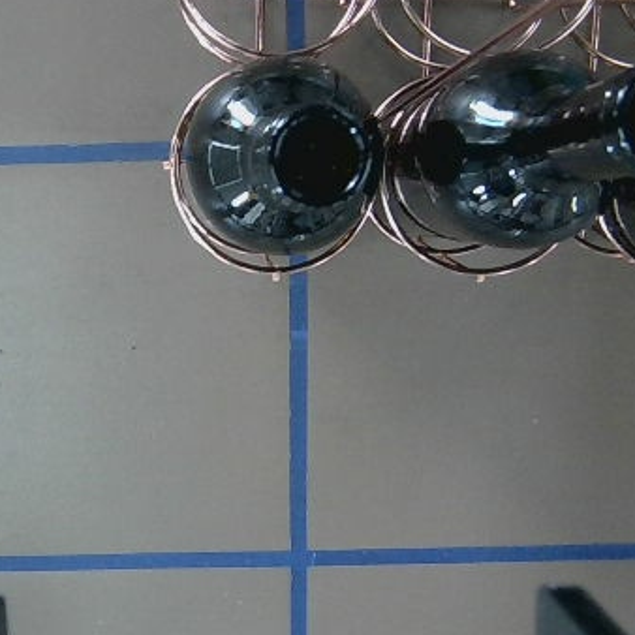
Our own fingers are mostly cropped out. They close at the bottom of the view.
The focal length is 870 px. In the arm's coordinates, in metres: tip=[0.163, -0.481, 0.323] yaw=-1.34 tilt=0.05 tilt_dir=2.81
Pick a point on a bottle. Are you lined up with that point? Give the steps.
Bottle: pixel (282, 158)
Where the gripper would land: (238, 316)
Offset right in the image ≈ 0.008 m
Offset up in the image ≈ 0.083 m
Image right, in the arm's axes = (cos(yaw), sin(yaw)) = (cos(-1.34), sin(-1.34)) = (0.229, -0.973)
Image up, in the arm's axes = (-sin(yaw), cos(yaw)) = (0.973, 0.229)
Move = offset right * image right + offset up * image up = 0.008 * (0.229, -0.973) + 0.083 * (0.973, 0.229) = (0.083, 0.011) m
Goal = tip + move = (0.163, -0.481) + (0.083, 0.011) = (0.246, -0.470) m
Distance to move = sqrt(0.083^2 + 0.011^2) = 0.084 m
Lined up (within 0.02 m)? 0.084 >= 0.02, so no
